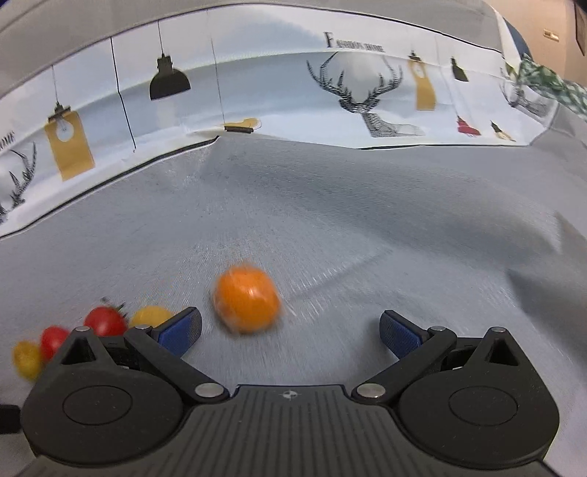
range to the point at (150, 359):
0.07 m
range to the point at (104, 323):
0.13 m
range to the point at (196, 39):
0.28 m
range to the point at (139, 269):
0.18 m
range to the point at (87, 259):
0.18 m
range to the point at (317, 25):
0.32 m
3D dist the point at (150, 359) to the point at (139, 269):
0.13 m
